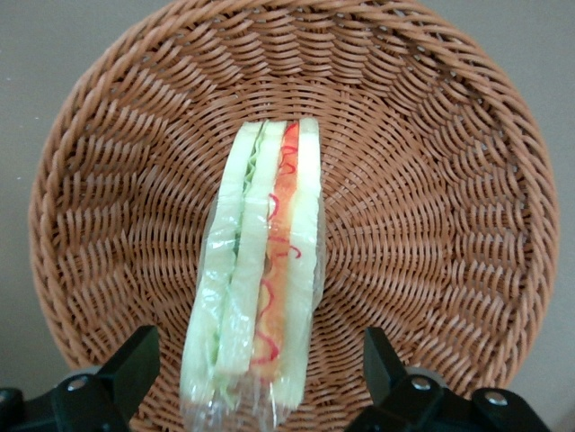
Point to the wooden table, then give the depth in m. I don't see the wooden table anywhere in the frame.
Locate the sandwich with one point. column 265, row 271
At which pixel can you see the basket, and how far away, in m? column 431, row 180, 0.226 m
